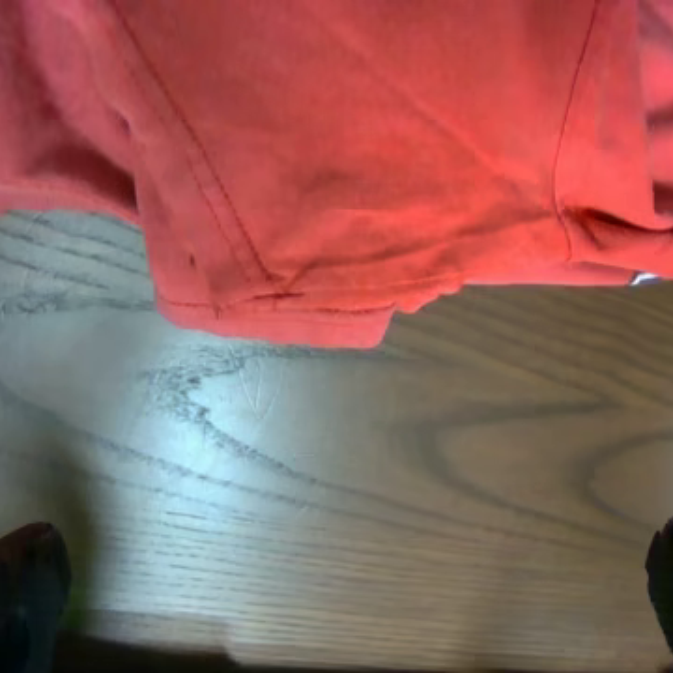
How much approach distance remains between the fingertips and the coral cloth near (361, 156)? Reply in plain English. The approach-axis offset between the TCP and the coral cloth is 12.1 cm.
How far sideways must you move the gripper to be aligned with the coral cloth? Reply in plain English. With respect to the gripper tips, the lateral displacement of the coral cloth is 0.1 cm to the right.
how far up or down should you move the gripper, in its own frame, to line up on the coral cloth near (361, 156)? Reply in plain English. The TCP, moving up or down in the gripper's frame to center on the coral cloth near (361, 156), needs to go 4.0 cm up.
